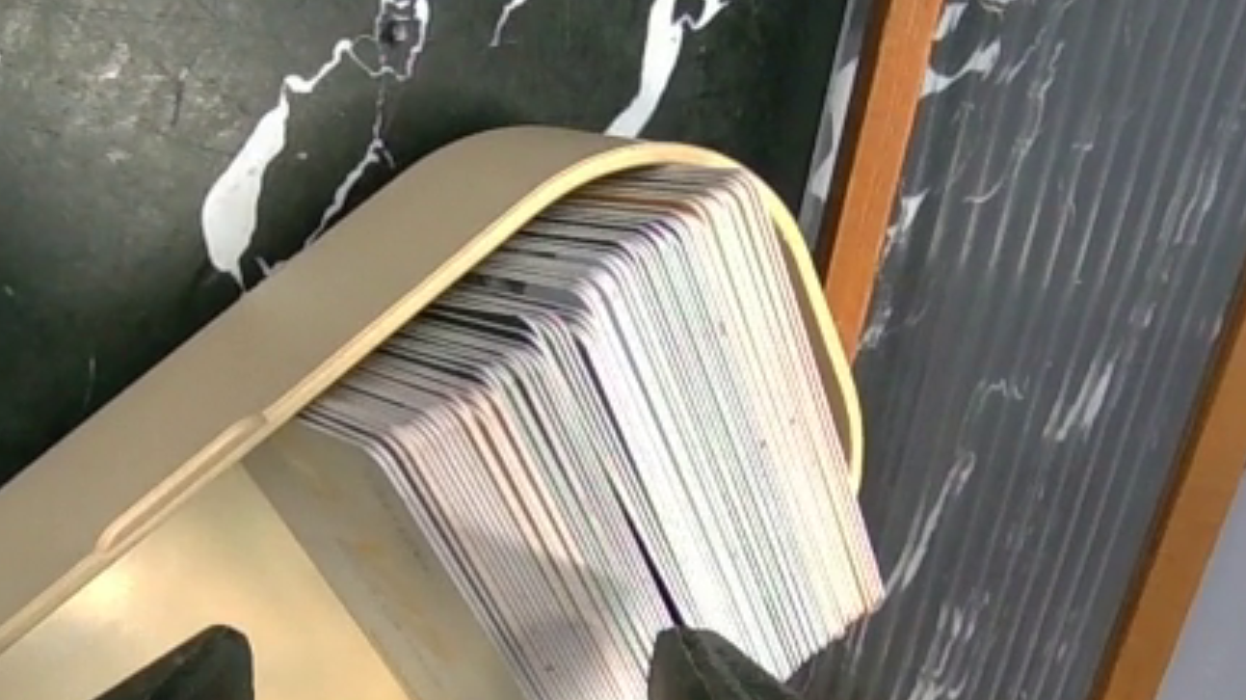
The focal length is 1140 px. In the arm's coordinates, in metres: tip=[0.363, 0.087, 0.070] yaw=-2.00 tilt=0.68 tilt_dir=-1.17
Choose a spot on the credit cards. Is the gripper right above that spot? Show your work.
Credit cards: pixel (654, 452)
Spot straight below the gripper: (412, 611)
Error right in the picture ≈ 0.030 m
Error up in the picture ≈ 0.024 m
Picture right, in the arm's axes = (cos(yaw), sin(yaw)) = (cos(-2.00), sin(-2.00)) = (-0.416, -0.909)
Picture up, in the arm's axes = (-sin(yaw), cos(yaw)) = (0.909, -0.416)
Move = error right × picture right + error up × picture up = 0.030 × (-0.416, -0.909) + 0.024 × (0.909, -0.416) = (0.009, -0.037) m
New position = tip + move = (0.363, 0.087) + (0.009, -0.037) = (0.372, 0.050) m
Distance to move = √(0.009² + (-0.037)²) = 0.038 m
Lined up (within 0.02 m)? 0.038 ≥ 0.02, so no
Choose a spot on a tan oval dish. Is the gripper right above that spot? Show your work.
Tan oval dish: pixel (21, 539)
Spot straight below the gripper: (412, 611)
Error right in the picture ≈ -0.046 m
Error up in the picture ≈ 0.015 m
Picture right, in the arm's axes = (cos(yaw), sin(yaw)) = (cos(-2.00), sin(-2.00)) = (-0.416, -0.909)
Picture up, in the arm's axes = (-sin(yaw), cos(yaw)) = (0.909, -0.416)
Move = error right × picture right + error up × picture up = -0.046 × (-0.416, -0.909) + 0.015 × (0.909, -0.416) = (0.033, 0.036) m
New position = tip + move = (0.363, 0.087) + (0.033, 0.036) = (0.396, 0.123) m
Distance to move = √(0.033² + 0.036²) = 0.049 m
Lined up (within 0.02 m)? 0.049 ≥ 0.02, so no
